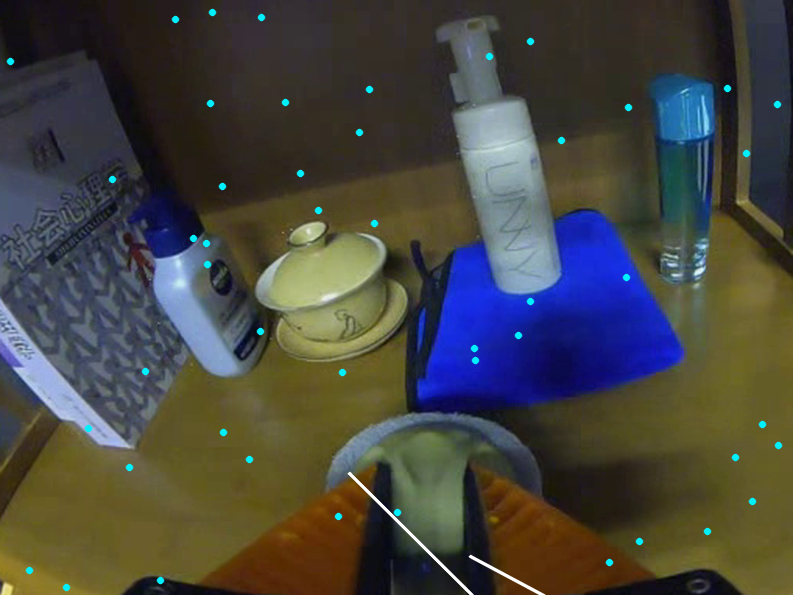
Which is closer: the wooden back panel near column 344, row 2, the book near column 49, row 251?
book
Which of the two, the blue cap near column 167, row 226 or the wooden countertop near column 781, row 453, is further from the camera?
blue cap
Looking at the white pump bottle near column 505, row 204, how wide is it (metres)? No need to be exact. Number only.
0.04
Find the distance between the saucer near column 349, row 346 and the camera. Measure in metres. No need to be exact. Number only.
0.30
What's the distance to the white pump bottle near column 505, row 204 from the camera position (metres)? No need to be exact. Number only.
0.28
